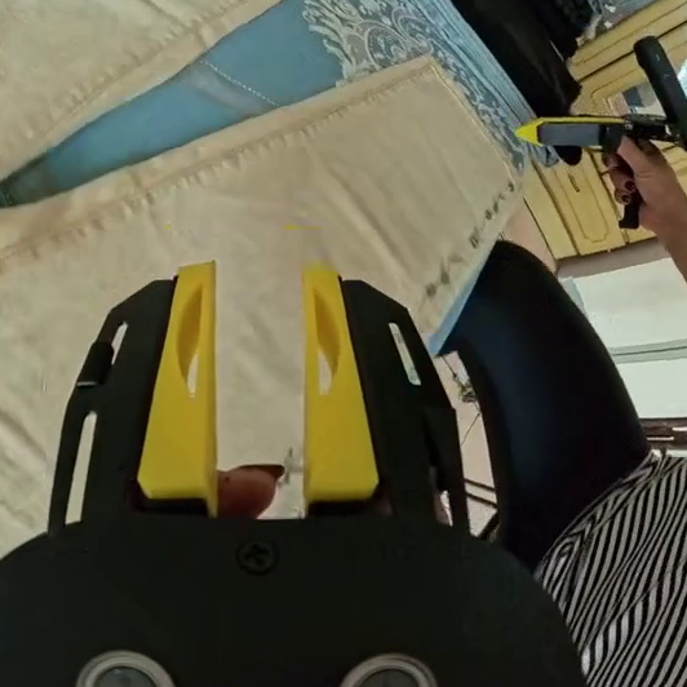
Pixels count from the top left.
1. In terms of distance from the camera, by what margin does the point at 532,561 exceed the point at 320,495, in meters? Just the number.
0.255
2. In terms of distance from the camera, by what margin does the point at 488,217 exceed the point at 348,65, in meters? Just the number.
0.075
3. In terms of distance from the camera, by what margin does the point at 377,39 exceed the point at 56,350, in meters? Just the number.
0.164
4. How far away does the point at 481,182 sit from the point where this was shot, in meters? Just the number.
0.364
